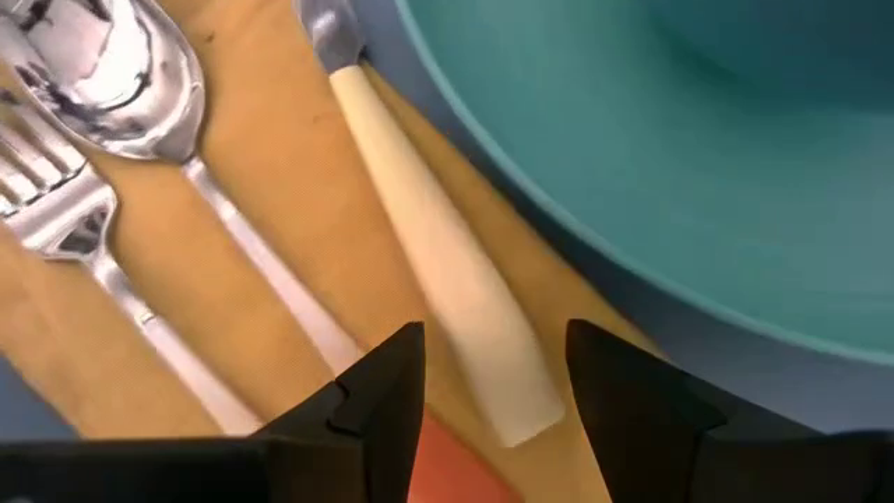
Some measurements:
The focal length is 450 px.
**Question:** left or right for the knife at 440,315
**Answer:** Left, as far as I can tell.

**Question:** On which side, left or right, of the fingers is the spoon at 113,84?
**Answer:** left

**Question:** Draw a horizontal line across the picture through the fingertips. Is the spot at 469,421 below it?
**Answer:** Yes.

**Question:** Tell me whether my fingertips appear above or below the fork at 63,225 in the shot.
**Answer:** In the shot, the fingertips are below the fork at 63,225.

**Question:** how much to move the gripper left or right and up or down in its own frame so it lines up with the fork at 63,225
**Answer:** Go 4.3 in left and 0.9 in up.

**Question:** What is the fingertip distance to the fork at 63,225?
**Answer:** 4.5 in in a straight line.

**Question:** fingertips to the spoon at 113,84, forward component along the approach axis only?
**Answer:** Approx. 1.1 in.

